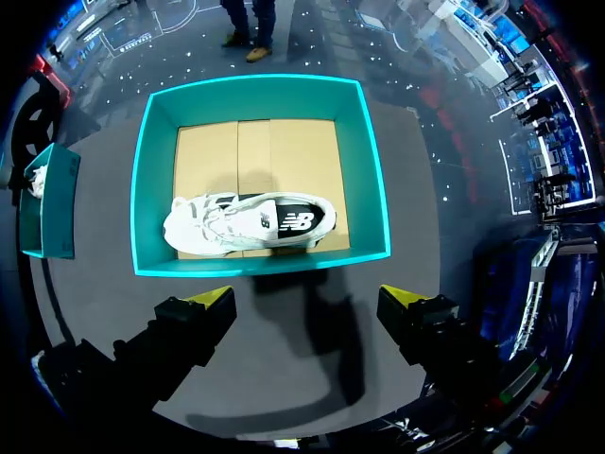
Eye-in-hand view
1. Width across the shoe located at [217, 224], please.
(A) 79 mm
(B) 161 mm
A
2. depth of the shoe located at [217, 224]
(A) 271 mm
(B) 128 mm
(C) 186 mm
A
